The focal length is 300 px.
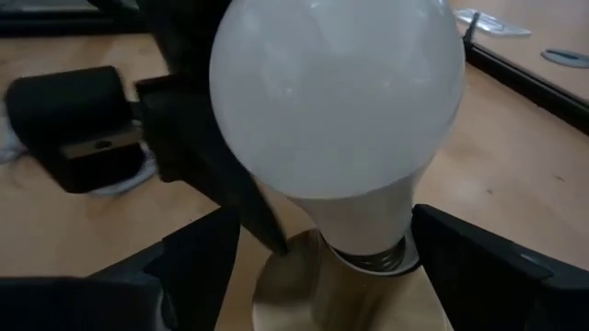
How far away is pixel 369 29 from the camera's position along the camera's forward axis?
0.204 feet

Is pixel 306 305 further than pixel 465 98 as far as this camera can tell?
No

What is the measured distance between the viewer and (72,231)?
0.198 metres

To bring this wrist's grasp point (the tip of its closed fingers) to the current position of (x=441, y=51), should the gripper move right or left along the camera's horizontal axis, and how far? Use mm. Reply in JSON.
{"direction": "right", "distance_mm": 21}

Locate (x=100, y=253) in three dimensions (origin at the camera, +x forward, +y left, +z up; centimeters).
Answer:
(18.7, 12.4, -5.4)

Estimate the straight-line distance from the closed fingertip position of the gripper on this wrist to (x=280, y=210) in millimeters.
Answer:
114

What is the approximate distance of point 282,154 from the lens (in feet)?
0.230

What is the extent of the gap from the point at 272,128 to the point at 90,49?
0.493 meters

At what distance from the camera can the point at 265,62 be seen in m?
0.066

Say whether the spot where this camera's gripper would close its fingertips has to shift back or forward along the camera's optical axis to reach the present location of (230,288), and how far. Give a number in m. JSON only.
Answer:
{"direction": "forward", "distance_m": 0.063}

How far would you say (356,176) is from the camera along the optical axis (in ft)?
0.223

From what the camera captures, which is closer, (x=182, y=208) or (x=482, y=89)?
(x=182, y=208)

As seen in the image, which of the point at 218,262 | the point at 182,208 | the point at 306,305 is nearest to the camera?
the point at 218,262

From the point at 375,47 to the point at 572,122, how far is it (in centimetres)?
38.4

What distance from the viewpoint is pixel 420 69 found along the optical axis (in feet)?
0.209

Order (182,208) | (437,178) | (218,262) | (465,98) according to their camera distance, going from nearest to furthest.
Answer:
(218,262), (182,208), (437,178), (465,98)

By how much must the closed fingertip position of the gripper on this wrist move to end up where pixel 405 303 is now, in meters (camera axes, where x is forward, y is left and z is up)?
(0.059, -0.051, -0.059)

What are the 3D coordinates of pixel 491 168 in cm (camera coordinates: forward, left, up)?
(26.4, -17.3, -0.1)

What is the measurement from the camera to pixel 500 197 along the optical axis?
0.237 meters

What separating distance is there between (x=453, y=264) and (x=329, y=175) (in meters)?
0.046

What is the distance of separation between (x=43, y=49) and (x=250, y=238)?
0.454 m

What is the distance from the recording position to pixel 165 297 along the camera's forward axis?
61 millimetres

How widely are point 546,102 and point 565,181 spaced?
0.459 feet

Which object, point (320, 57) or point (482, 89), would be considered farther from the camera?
point (482, 89)

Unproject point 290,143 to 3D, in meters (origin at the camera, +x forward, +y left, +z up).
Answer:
(0.069, 0.002, 0.005)

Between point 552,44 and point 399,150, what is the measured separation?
659 millimetres

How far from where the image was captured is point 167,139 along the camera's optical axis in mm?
135
